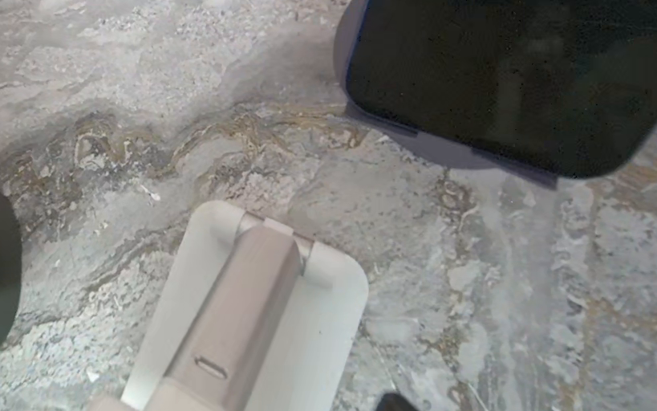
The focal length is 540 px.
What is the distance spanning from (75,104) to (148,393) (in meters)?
0.116

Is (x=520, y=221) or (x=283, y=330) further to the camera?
(x=520, y=221)

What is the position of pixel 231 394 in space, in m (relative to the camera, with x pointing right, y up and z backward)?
(-0.026, -0.045, -0.146)

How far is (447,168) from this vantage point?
219mm

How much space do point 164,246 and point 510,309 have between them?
0.388ft

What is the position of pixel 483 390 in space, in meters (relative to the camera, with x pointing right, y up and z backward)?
(0.043, -0.053, -0.209)

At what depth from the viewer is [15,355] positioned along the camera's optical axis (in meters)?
0.203

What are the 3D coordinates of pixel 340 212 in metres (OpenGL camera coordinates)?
(0.002, -0.002, -0.216)

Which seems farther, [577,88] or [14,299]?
[14,299]

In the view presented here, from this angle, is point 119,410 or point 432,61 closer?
point 119,410

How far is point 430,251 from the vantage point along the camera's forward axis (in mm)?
215

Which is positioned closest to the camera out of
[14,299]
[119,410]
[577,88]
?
[119,410]

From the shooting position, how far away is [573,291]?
0.215m

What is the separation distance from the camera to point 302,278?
0.200m

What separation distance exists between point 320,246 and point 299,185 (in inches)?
1.07

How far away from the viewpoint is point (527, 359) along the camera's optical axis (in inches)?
8.31

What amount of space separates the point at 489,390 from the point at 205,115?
0.129m

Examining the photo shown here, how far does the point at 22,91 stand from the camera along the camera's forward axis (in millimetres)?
219

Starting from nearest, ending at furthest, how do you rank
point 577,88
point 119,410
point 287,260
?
point 119,410 < point 577,88 < point 287,260

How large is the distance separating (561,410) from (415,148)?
8.4 cm

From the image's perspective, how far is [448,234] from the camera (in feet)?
0.708

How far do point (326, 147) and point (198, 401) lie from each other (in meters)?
0.109

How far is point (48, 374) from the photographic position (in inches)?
7.99
